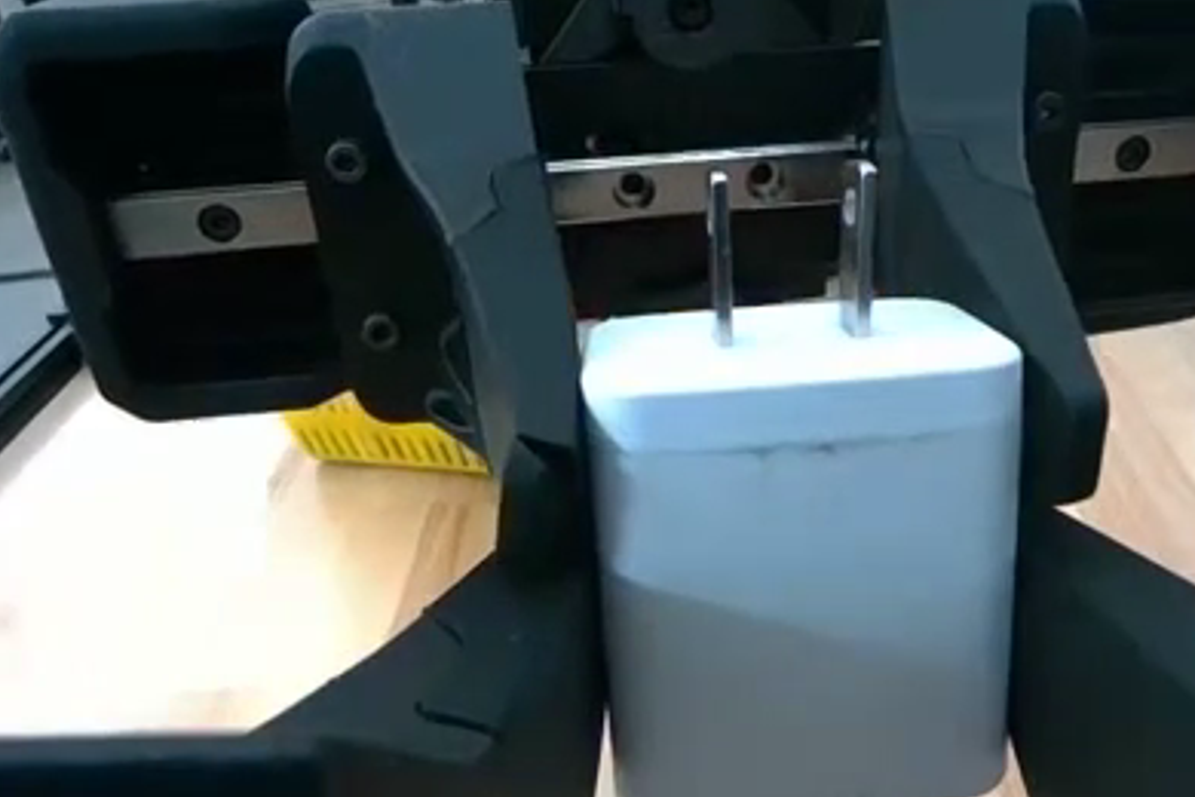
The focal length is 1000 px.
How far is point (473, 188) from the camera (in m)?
0.105
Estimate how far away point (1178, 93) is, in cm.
14.8
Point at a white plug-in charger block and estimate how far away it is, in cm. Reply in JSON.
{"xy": [807, 446], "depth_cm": 8.0}
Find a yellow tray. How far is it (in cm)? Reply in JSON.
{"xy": [344, 436], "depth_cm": 38.9}
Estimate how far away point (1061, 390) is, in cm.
8.4
